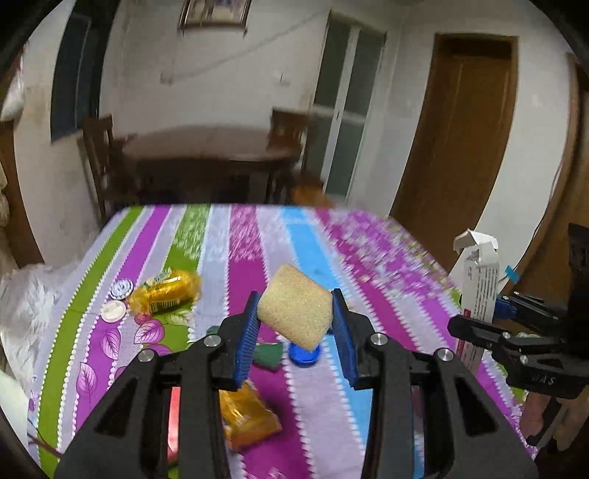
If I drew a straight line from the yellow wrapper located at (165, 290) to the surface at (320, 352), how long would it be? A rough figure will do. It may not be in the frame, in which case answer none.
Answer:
around 20 cm
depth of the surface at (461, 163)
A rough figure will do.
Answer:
around 139 cm
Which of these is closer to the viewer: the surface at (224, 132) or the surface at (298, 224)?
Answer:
the surface at (298, 224)
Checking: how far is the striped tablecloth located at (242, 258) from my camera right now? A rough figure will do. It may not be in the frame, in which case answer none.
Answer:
around 37 cm
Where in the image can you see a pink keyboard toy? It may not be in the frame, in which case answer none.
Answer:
none
